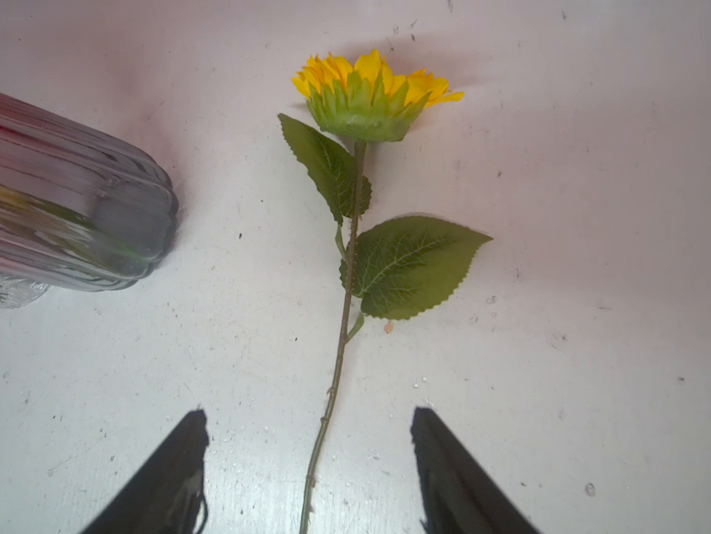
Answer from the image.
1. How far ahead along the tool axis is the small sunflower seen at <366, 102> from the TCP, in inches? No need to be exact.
Around 5 in
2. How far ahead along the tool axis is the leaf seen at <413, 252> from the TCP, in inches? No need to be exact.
Around 5 in
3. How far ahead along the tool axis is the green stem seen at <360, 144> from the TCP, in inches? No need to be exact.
Around 6 in
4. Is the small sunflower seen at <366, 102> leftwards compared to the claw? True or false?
False
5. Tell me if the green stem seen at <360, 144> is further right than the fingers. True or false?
True
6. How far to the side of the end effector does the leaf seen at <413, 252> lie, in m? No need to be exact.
Right: 0.06 m
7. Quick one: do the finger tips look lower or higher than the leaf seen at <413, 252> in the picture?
Lower
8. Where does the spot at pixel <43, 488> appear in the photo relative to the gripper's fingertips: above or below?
Below
